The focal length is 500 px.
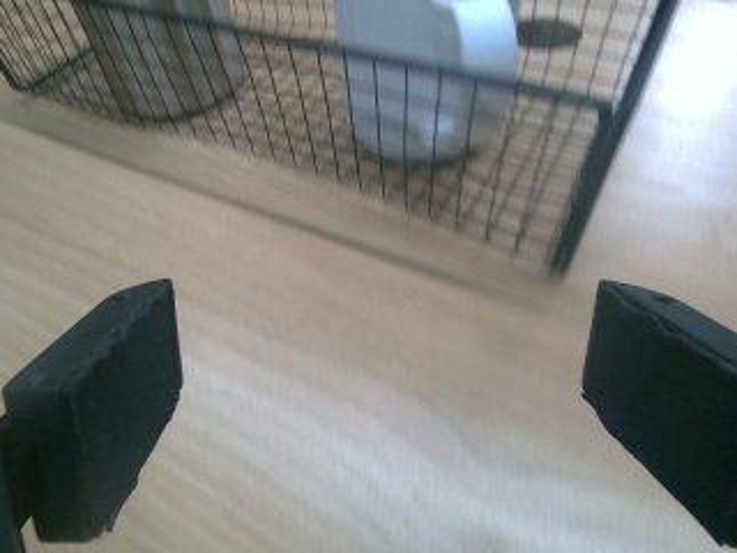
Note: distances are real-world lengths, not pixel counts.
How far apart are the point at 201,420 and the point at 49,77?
1.006ft

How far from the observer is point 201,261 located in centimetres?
22.6

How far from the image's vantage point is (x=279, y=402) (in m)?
0.180

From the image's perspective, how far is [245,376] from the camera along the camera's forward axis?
0.187 m

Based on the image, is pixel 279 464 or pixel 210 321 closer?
pixel 279 464

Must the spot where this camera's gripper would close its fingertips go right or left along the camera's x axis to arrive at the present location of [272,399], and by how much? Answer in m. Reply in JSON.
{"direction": "left", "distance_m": 0.037}

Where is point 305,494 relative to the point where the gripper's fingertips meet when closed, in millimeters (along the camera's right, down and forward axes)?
(-22, 63, 47)

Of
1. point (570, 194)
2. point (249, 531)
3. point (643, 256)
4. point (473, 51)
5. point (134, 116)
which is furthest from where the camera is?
point (134, 116)

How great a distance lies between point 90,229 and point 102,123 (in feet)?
0.331

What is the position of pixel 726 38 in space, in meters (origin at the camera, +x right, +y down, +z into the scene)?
(0.221, -0.147, 0.321)

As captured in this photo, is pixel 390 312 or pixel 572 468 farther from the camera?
pixel 390 312

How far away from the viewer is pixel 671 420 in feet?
0.255

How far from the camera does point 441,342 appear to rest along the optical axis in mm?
193

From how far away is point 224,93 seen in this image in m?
0.309

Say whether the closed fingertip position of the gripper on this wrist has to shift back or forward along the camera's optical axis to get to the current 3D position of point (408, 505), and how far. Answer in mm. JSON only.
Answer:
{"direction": "forward", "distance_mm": 44}

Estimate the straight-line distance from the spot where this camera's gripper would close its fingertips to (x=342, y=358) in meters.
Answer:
0.083

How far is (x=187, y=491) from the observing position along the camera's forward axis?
16.1cm

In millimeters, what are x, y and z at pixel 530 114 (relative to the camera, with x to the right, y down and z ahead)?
(90, -90, 283)

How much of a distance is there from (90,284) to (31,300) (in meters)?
0.027

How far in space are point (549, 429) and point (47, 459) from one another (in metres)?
0.152

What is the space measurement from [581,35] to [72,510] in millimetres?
379

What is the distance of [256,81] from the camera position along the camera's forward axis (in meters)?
0.325

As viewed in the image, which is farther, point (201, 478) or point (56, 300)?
point (56, 300)

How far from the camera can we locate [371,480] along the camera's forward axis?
16.2 cm

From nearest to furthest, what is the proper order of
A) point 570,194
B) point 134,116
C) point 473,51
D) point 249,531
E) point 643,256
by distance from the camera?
point 249,531
point 473,51
point 643,256
point 570,194
point 134,116

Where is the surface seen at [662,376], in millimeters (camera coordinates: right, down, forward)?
(45, 15, 79)

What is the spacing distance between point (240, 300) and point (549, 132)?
7.23 inches
